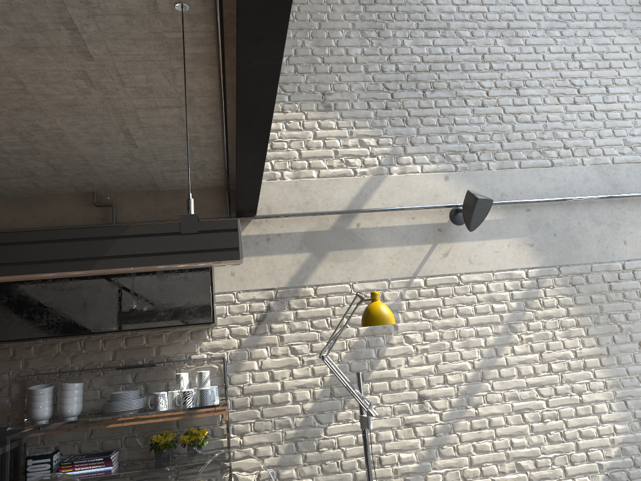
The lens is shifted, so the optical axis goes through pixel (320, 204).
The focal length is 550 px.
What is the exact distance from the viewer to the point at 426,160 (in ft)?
14.1

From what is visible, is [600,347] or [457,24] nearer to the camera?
[600,347]

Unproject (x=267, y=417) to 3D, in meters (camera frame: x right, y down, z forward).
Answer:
(-0.35, 1.41, 3.68)

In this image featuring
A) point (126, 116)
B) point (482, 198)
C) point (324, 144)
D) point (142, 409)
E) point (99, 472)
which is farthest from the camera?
point (324, 144)

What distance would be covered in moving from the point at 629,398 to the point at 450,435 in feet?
4.64

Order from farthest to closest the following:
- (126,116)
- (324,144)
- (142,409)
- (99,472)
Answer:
(324,144)
(142,409)
(99,472)
(126,116)

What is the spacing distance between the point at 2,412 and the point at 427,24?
415 centimetres

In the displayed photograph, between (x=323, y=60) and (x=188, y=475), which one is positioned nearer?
(x=188, y=475)

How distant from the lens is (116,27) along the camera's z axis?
1.89 metres

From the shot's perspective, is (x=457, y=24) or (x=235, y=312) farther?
(x=457, y=24)

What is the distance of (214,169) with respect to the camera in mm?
3565

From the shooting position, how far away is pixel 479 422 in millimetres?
3877

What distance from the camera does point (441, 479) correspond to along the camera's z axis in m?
3.75

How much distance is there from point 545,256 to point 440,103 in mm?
1441

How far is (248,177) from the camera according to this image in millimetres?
3030

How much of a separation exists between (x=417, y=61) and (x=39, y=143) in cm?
289

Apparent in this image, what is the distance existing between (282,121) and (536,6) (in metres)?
2.48

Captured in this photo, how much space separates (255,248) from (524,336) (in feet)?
6.81

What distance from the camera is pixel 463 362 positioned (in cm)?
396

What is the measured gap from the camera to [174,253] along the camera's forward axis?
157cm

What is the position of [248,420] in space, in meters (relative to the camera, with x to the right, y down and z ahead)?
(-0.48, 1.43, 3.66)

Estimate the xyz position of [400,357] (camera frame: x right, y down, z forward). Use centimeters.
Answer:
(57, 108, 391)

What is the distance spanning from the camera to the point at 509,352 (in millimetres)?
4034
